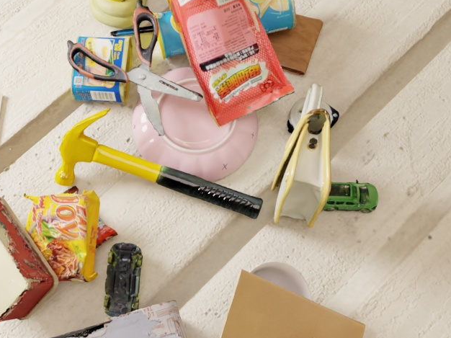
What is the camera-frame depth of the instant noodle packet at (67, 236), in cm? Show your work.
Edges: (62, 193), (62, 280)
Actual size across the line of sight ≈ 12.1 cm
Apparent size = 280 - 193 = 87 px
Focal length ≈ 660 px
Distance from the camera = focal length · actual size / apparent size = 660 · 12.1 / 87 = 91.8 cm
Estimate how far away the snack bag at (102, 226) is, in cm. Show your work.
Edges: (72, 186), (107, 240)
Actual size across the line of sight ≈ 9.3 cm
Apparent size = √((107 - 72)² + (240 - 186)²) = 64 px
Distance from the camera = focal length · actual size / apparent size = 660 · 9.3 / 64 = 95.9 cm
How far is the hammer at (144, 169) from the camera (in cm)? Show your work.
Edges: (59, 167), (262, 203)
Actual size across the line of sight ≈ 29.6 cm
Apparent size = √((262 - 59)² + (203 - 167)²) = 206 px
Distance from the camera = focal length · actual size / apparent size = 660 · 29.6 / 206 = 94.8 cm
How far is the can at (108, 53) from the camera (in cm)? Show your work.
Edges: (101, 37), (101, 101)
Actual size across the line of sight ≈ 9.9 cm
Apparent size = 101 - 37 = 64 px
Distance from the camera = focal length · actual size / apparent size = 660 · 9.9 / 64 = 102.1 cm
